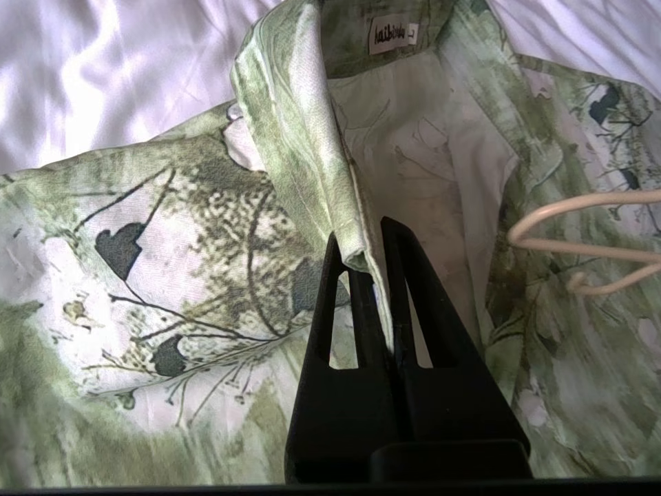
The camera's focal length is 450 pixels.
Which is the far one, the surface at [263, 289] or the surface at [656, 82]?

The surface at [656, 82]

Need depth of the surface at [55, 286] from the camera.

20.9 cm

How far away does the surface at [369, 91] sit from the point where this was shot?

28.4 cm

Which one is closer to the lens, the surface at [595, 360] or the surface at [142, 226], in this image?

The surface at [142, 226]

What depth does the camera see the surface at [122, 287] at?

20.8 cm

